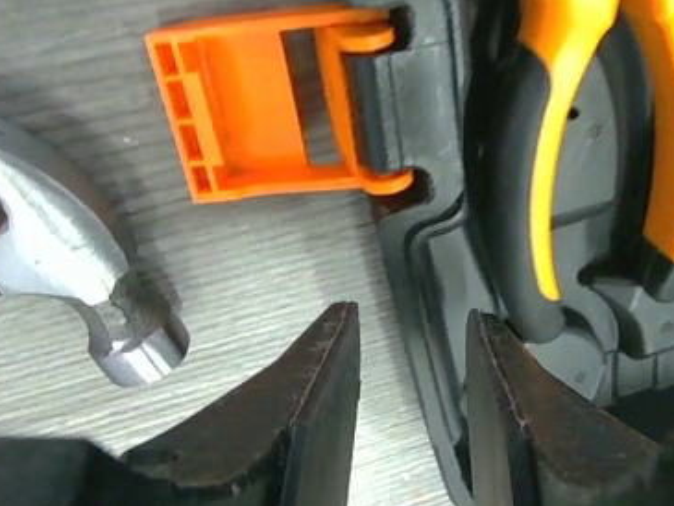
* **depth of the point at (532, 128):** 13.5 centimeters.
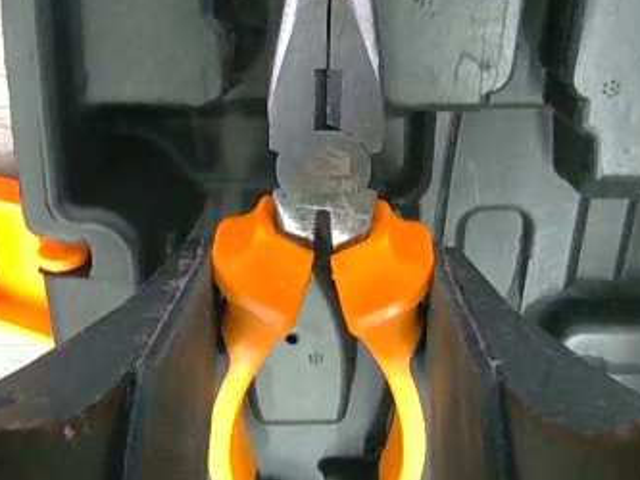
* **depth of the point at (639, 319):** 17.3 centimeters.
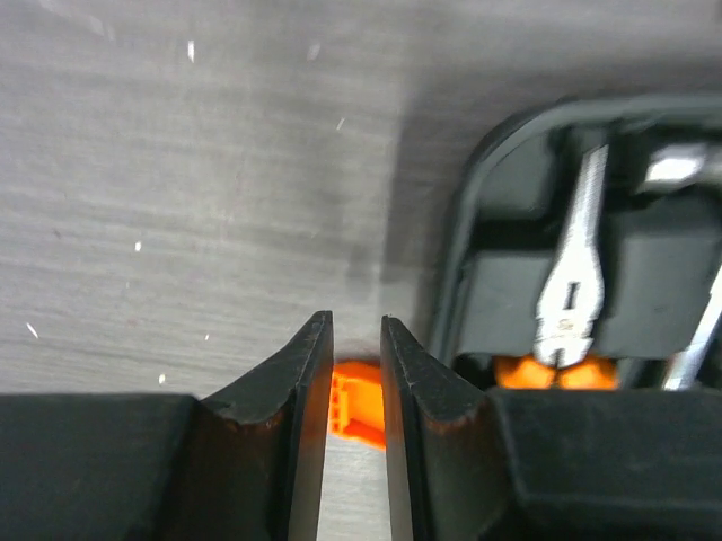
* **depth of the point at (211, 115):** 14.2 centimeters.
